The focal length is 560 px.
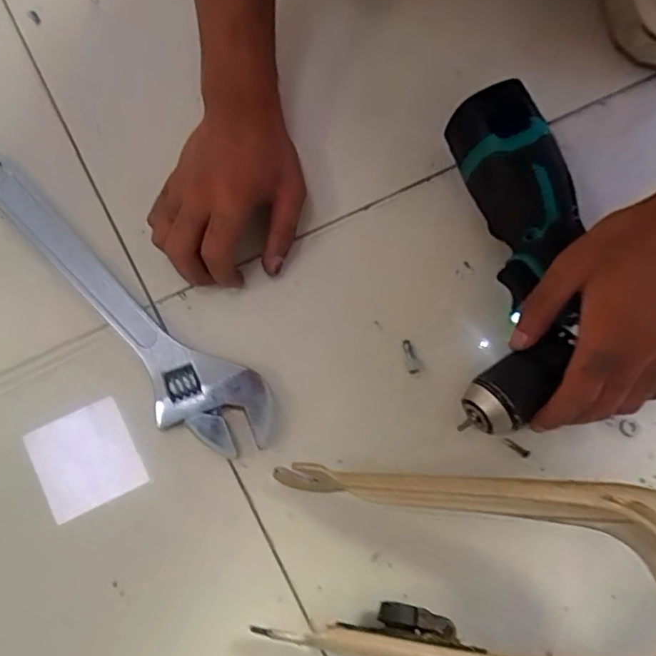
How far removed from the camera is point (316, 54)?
1.511 ft

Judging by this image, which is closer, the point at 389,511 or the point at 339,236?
the point at 389,511

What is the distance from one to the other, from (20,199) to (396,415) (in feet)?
1.025

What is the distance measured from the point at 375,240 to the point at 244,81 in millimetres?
142

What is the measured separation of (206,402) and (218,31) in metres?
0.246

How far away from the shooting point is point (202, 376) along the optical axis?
1.195 feet

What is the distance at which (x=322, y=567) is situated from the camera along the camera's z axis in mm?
346

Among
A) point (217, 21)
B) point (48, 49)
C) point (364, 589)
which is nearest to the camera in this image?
point (364, 589)

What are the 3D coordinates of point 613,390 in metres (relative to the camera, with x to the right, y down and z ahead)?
(0.159, 0.039, 0.345)

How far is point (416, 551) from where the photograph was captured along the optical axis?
14.16 inches

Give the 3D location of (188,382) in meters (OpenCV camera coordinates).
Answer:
(-0.094, 0.038, 0.360)

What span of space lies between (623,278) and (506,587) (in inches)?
7.83

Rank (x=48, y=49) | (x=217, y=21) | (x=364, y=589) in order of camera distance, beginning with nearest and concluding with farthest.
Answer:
(x=364, y=589)
(x=217, y=21)
(x=48, y=49)

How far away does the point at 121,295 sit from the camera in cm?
37.6

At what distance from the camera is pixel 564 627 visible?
1.174 ft

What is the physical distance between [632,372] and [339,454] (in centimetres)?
17.4

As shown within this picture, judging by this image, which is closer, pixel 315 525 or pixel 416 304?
pixel 315 525

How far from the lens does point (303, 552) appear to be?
347mm

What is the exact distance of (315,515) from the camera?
1.169 ft

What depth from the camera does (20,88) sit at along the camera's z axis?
0.539 meters

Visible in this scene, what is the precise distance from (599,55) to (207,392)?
0.452m

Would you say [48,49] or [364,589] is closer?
[364,589]

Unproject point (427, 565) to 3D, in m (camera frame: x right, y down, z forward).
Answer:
(0.062, 0.155, 0.357)
